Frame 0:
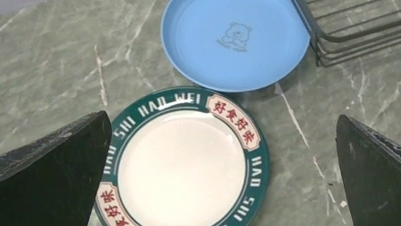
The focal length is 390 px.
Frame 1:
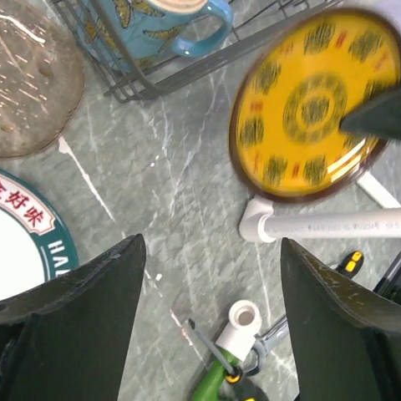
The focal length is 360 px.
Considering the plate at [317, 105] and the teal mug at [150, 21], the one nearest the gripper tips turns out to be the plate.
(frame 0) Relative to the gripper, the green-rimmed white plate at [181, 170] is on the left.
